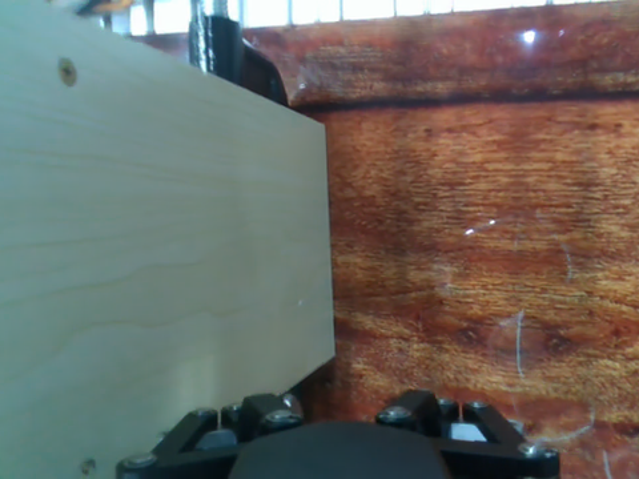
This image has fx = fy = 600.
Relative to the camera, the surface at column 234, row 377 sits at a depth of 11.3in.
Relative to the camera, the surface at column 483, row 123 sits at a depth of 15.5in.
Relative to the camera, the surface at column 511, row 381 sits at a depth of 15.5in.
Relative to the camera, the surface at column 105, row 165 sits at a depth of 8.1in.
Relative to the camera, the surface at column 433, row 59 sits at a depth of 15.9in.
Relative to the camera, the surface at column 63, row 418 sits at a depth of 7.3in.
